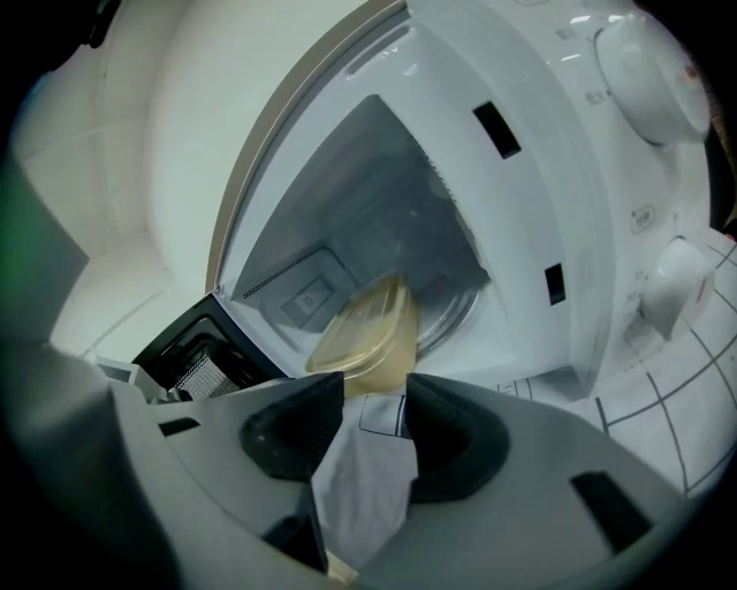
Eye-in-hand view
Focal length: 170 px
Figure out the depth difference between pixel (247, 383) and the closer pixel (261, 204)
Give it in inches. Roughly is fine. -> ~4 inches
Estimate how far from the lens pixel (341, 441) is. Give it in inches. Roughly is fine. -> ~7 inches
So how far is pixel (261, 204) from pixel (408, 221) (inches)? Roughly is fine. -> ~11 inches
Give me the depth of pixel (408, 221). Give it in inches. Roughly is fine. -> ~13 inches
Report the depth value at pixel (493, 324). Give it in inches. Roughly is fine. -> ~5 inches
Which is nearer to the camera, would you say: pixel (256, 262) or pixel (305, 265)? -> pixel (256, 262)
